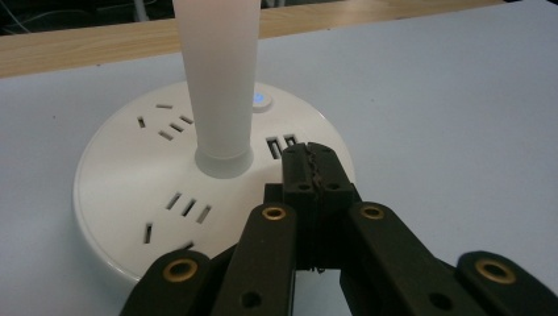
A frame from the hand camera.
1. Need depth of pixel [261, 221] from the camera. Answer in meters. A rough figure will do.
Maybe 0.07 m.
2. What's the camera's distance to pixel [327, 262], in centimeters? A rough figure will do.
The depth is 8 cm.
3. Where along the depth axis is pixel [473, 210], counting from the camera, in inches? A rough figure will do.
The camera is 6 in from pixel [473, 210].
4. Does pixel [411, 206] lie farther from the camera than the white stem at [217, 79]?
yep
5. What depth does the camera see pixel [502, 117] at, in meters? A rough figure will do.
Its depth is about 0.22 m.
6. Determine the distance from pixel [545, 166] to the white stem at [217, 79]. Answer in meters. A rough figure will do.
Straight line: 0.22 m.
